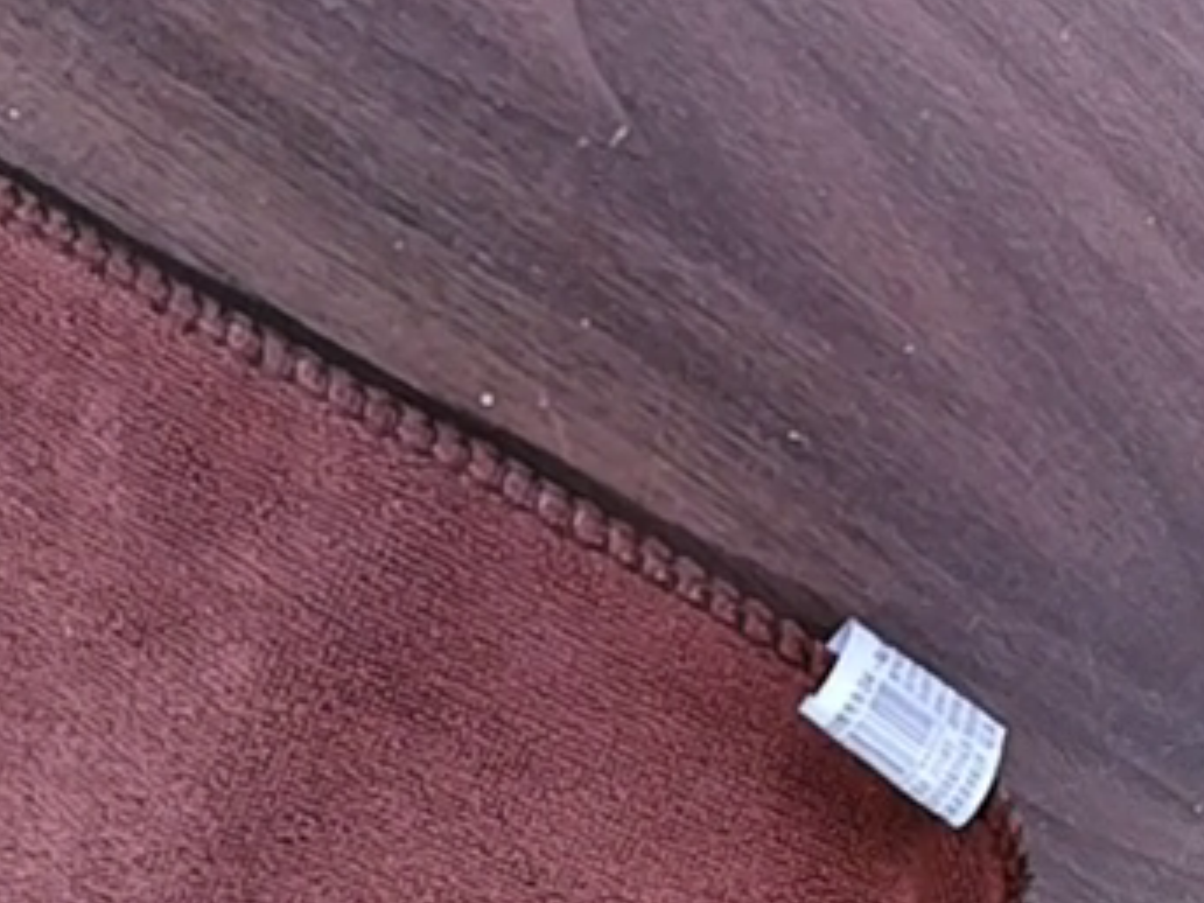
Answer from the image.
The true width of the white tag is 0.5 in.
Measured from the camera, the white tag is 5.4 in away.
